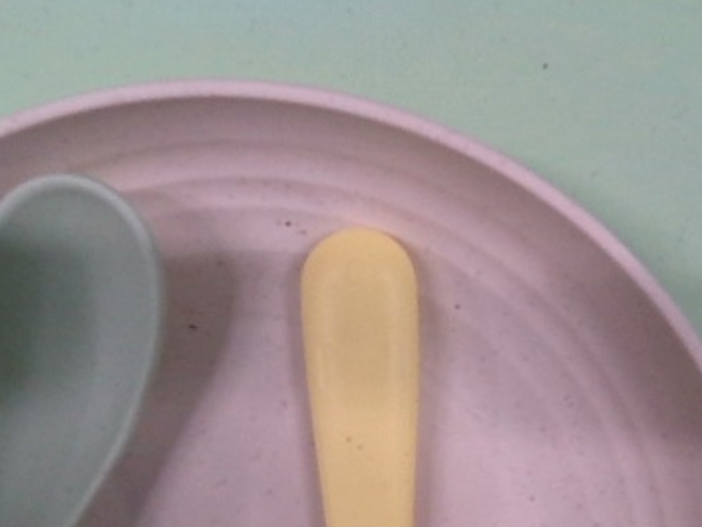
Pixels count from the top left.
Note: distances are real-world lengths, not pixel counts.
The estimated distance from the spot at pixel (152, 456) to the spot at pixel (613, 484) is four inches.
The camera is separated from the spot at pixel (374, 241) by six inches.
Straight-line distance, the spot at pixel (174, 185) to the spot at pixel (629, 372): four inches.
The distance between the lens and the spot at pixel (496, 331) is six inches.
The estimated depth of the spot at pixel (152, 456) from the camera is six inches.
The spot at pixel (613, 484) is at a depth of six inches.
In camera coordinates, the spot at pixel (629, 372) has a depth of six inches.
